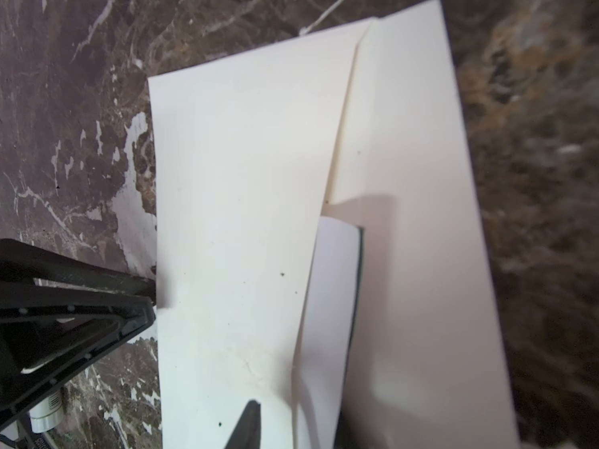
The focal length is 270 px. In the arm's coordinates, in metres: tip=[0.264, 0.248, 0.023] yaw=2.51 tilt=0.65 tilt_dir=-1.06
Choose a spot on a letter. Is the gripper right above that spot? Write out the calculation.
Letter: pixel (332, 291)
Where the gripper would land: (305, 373)
Offset right in the picture ≈ 0.009 m
Offset up in the picture ≈ 0.033 m
Picture right, in the arm's axes = (cos(yaw), sin(yaw)) = (cos(2.51), sin(2.51)) = (-0.807, 0.590)
Picture up, in the arm's axes = (-sin(yaw), cos(yaw)) = (-0.590, -0.807)
Move = offset right * picture right + offset up * picture up = 0.009 * (-0.807, 0.590) + 0.033 * (-0.590, -0.807) = (-0.027, -0.021) m
New position = tip + move = (0.264, 0.248) + (-0.027, -0.021) = (0.237, 0.227) m
Length of the move = sqrt((-0.027)^2 + (-0.021)^2) = 0.034 m
Lined up (within 0.02 m)? 0.034 >= 0.02, so no
